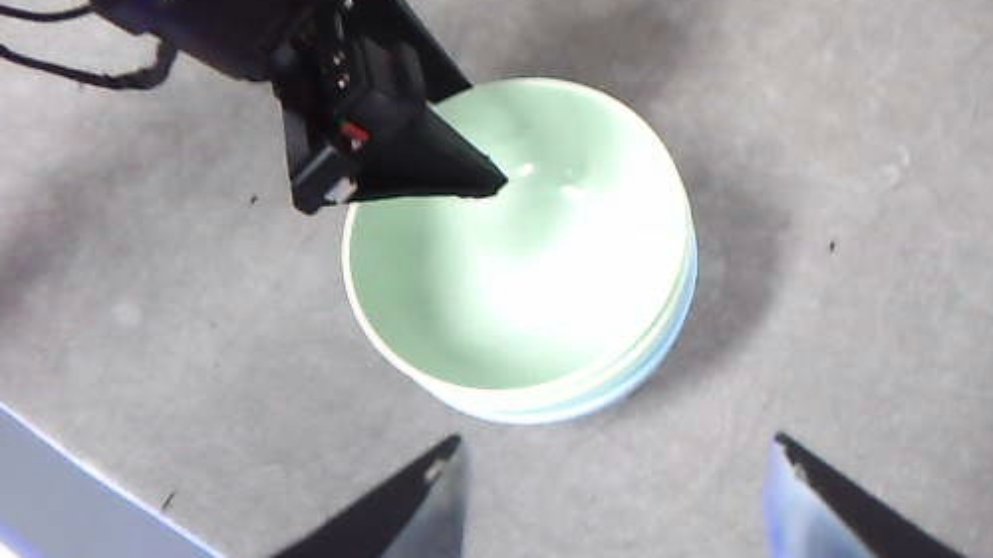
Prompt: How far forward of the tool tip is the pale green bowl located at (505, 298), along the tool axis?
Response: 25.7 cm.

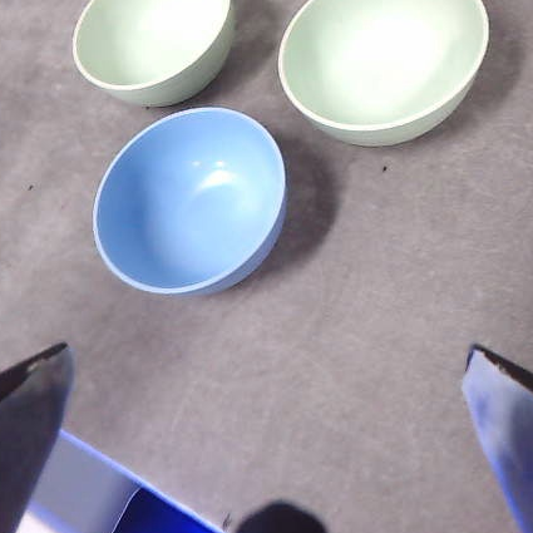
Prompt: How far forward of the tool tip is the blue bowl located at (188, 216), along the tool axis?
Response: 28.9 cm.

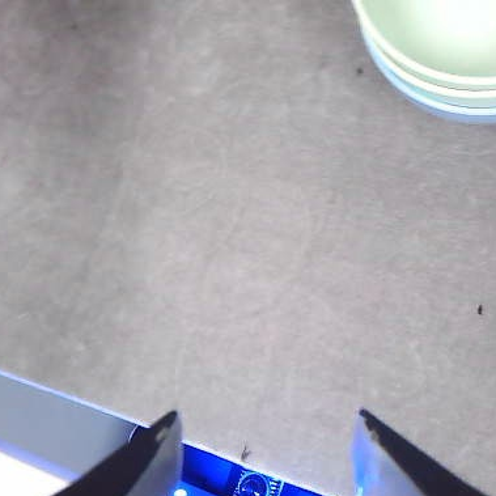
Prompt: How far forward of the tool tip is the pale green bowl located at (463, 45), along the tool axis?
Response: 27.3 cm.

